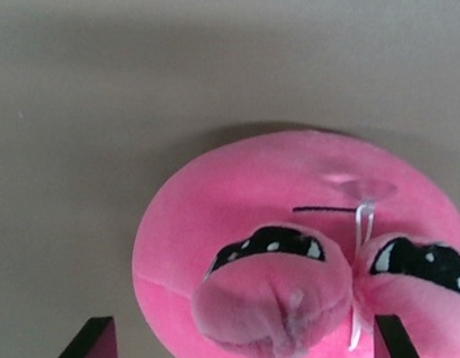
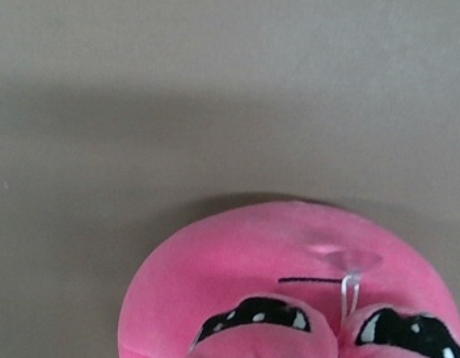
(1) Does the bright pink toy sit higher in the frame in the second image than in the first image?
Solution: No
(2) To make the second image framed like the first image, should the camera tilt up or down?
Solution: Down
